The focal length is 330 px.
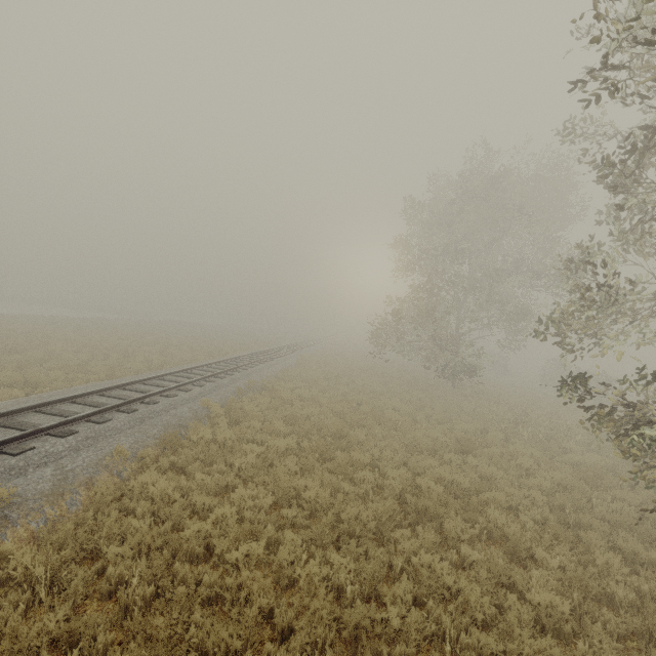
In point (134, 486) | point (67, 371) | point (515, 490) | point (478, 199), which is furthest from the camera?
point (478, 199)

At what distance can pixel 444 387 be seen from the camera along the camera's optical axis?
2492 cm

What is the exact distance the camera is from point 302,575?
495 cm

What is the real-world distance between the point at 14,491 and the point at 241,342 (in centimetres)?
3165

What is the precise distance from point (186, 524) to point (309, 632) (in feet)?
9.44

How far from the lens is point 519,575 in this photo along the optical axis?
18.6 ft

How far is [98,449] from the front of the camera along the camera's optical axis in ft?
25.5

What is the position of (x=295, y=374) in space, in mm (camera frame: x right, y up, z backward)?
(-2227, -3217, -22625)

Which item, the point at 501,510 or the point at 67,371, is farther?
the point at 67,371

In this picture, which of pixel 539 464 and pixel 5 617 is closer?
pixel 5 617

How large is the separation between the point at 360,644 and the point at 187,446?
670 centimetres

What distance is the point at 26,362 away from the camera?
14531 mm

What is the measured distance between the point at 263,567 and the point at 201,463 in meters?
3.57

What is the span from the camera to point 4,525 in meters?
5.12

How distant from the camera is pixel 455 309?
21328 mm

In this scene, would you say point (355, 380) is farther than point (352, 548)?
Yes

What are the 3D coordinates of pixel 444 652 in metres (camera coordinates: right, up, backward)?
(1.61, -4.49, -4.54)

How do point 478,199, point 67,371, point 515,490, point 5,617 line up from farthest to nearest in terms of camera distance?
point 478,199 > point 67,371 > point 515,490 > point 5,617

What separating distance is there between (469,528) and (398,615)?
362cm

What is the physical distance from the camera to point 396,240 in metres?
23.8

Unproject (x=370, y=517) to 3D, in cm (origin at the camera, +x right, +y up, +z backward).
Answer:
(83, -370, -642)
